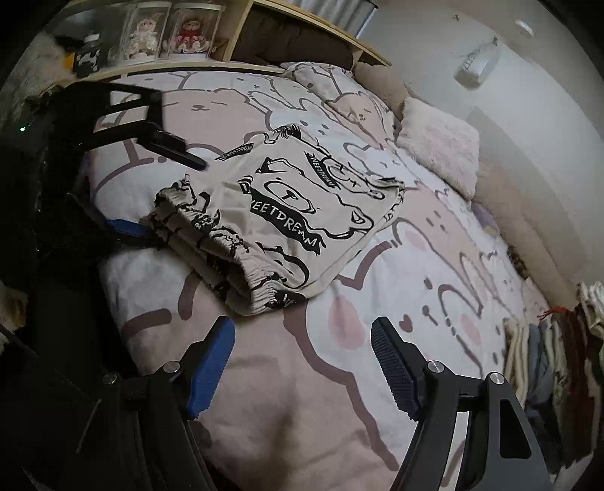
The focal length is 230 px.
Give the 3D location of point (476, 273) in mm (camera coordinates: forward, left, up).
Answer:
(413, -381, -31)

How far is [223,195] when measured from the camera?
207 millimetres

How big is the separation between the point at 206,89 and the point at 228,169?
0.332 meters

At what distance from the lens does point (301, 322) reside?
0.590ft

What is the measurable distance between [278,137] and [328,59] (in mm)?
799

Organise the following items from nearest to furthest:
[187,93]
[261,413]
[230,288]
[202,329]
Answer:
[261,413]
[202,329]
[230,288]
[187,93]

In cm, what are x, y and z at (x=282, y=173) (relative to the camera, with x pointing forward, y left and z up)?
(28.8, 2.9, 11.2)

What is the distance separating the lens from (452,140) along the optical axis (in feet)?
2.259

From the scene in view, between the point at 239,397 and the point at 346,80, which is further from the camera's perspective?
the point at 346,80

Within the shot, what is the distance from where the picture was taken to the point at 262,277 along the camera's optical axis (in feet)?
0.537

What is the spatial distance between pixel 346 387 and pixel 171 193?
0.204 m

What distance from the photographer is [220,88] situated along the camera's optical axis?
416 mm

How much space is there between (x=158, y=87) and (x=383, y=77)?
97.7cm

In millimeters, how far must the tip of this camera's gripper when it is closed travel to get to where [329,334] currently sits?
62

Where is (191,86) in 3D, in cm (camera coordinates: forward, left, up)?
(36.4, 25.0, 38.3)

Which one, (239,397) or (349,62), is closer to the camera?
(239,397)

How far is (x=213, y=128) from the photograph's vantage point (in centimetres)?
30.1

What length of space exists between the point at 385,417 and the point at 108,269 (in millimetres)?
259

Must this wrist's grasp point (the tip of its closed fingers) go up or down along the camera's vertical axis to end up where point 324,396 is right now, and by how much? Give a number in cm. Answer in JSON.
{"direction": "down", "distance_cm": 6.2}

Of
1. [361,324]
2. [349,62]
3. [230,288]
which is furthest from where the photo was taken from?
[349,62]

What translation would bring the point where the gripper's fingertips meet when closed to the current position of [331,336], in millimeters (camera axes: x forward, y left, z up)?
(53, -21, -26)

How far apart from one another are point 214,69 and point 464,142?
951 mm

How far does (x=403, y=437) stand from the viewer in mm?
140

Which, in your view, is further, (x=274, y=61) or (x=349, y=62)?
(x=349, y=62)

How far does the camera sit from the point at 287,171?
0.978 ft

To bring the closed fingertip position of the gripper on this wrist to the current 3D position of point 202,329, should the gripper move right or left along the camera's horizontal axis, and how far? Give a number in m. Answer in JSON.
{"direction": "left", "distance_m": 0.072}

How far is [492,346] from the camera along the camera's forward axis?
284mm
